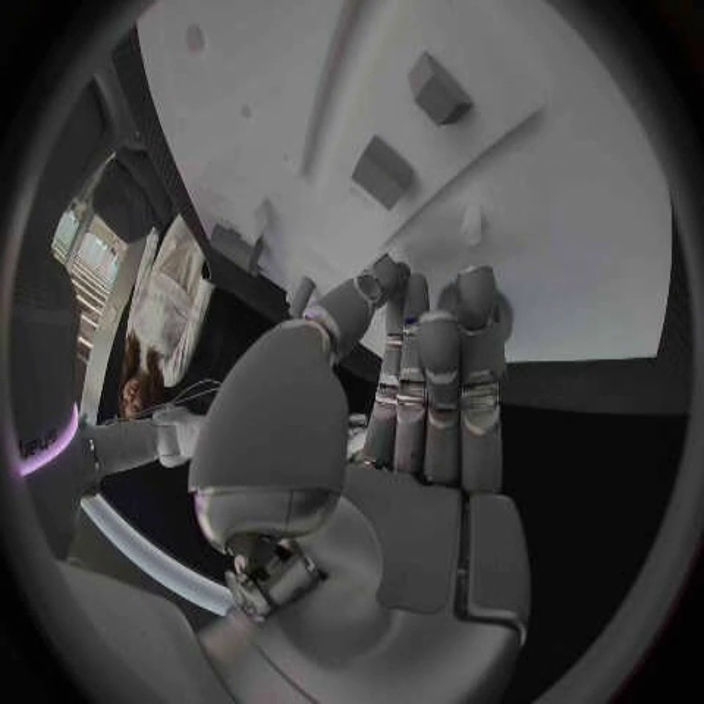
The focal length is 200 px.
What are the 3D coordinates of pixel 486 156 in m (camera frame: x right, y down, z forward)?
(0.055, -0.066, 0.057)

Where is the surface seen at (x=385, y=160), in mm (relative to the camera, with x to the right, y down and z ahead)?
(12, -63, 67)

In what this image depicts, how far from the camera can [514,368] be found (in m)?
0.184

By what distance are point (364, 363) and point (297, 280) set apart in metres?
0.319

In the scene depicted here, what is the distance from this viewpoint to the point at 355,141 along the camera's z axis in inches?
2.83

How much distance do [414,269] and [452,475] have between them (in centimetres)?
11.3

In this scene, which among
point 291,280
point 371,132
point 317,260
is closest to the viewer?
point 371,132

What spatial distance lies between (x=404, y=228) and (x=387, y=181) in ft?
0.162

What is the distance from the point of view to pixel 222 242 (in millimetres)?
188

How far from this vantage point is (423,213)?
98 mm

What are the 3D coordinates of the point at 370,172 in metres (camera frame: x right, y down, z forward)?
(0.006, -0.057, 0.067)

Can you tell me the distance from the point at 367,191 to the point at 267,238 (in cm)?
16.5

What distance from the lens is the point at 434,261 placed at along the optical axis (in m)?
0.124

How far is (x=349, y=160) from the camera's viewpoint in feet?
0.268

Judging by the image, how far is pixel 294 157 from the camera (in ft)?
0.299

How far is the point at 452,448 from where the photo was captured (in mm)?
74

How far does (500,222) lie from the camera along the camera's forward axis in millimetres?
77

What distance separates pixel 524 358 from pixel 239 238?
32.2cm

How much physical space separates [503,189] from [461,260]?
0.049 m

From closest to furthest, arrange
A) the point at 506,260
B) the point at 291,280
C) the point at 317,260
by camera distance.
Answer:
the point at 506,260
the point at 317,260
the point at 291,280

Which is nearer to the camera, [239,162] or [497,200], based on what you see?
[497,200]

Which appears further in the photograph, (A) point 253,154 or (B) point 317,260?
(B) point 317,260
